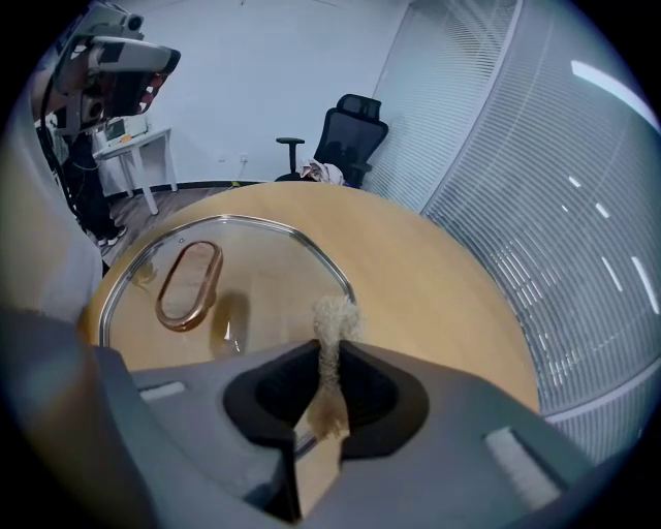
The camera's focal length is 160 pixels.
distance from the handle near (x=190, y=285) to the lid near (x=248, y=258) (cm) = 11.2
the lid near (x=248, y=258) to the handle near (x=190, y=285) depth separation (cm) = 10.9
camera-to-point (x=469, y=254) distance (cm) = 46.5
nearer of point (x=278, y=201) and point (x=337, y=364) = point (x=337, y=364)
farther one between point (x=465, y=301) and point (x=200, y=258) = point (x=465, y=301)
